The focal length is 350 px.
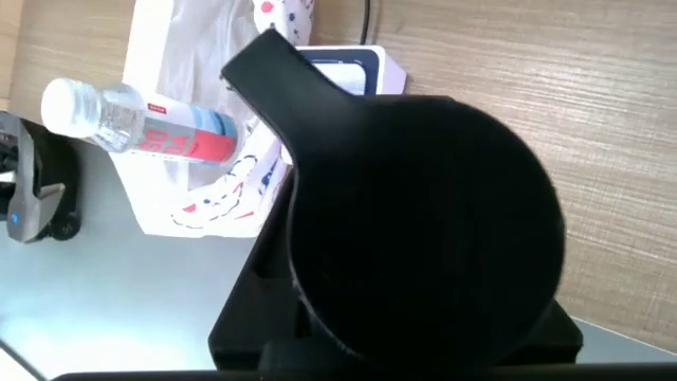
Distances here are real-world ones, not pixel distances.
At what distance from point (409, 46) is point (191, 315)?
1.373 m

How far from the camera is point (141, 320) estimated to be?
1.475 meters

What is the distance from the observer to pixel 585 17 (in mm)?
278

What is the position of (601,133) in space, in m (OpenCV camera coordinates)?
(0.206, -0.043, 0.268)

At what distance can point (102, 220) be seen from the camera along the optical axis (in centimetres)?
161.5

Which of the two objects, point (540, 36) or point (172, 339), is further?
point (172, 339)

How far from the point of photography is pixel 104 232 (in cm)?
160.3

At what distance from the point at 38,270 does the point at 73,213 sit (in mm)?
456

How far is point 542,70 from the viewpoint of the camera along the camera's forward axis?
0.945 feet

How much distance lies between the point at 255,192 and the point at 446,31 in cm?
23.7

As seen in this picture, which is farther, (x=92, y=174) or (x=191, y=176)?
(x=92, y=174)

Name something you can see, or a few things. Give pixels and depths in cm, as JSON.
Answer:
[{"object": "bottle", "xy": [139, 121], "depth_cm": 26.7}]

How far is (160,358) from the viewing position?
141.8 cm

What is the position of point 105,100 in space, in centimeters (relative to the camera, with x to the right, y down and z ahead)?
(-17.1, -6.5, 25.2)

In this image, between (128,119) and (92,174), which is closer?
(128,119)

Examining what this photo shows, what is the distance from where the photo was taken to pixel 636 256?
0.254m

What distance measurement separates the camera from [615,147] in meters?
0.264

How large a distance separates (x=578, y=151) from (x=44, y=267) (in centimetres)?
231.8
